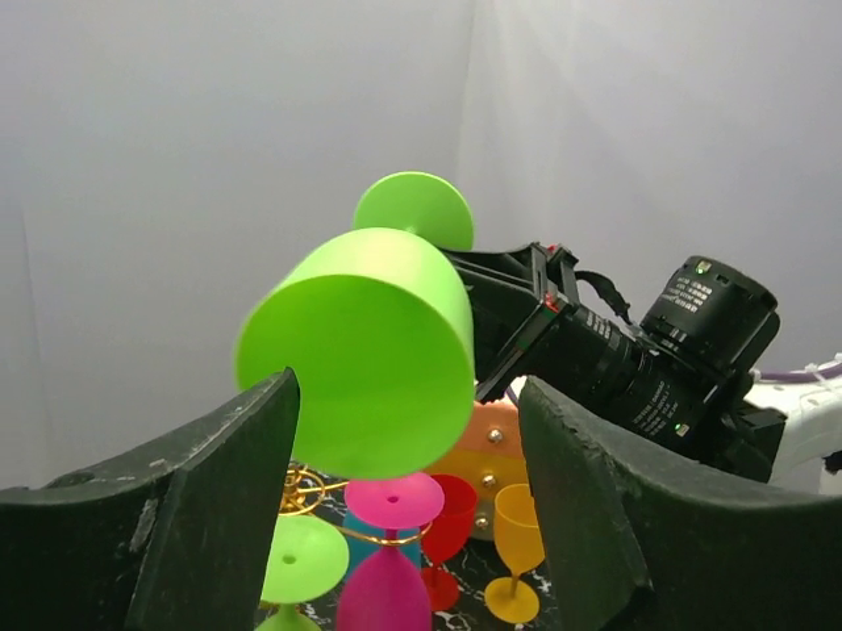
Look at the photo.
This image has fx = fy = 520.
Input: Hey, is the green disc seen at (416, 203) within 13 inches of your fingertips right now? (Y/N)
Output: Y
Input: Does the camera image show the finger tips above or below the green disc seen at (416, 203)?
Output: below
